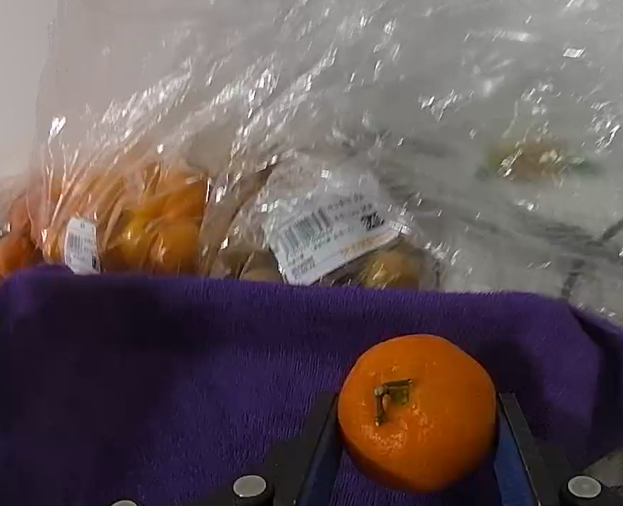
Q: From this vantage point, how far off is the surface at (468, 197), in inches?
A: About 7.0 in.
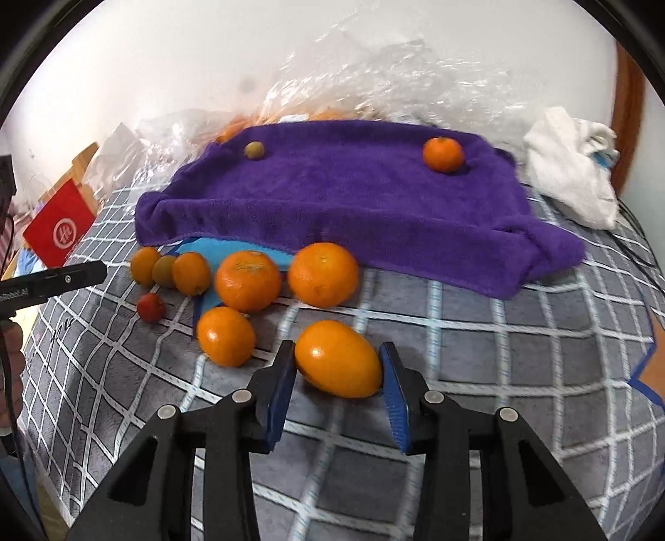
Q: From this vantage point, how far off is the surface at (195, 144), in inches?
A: About 12.6 in.
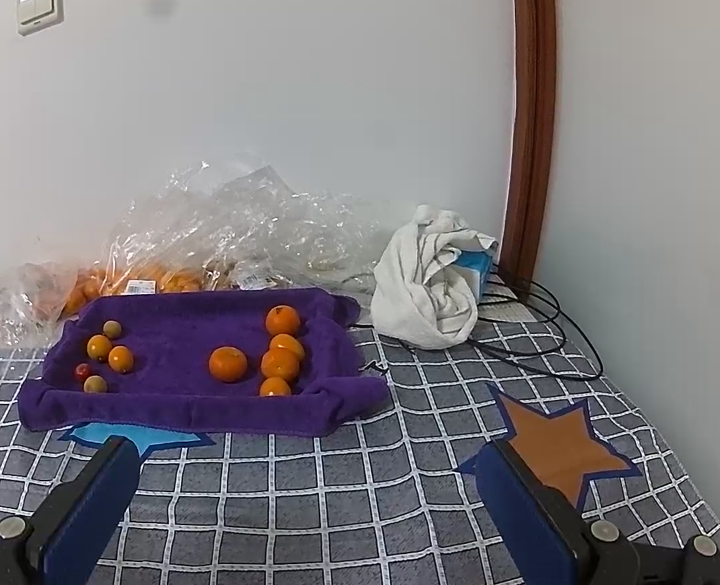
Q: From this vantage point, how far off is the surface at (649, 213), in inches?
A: About 16.9 in.
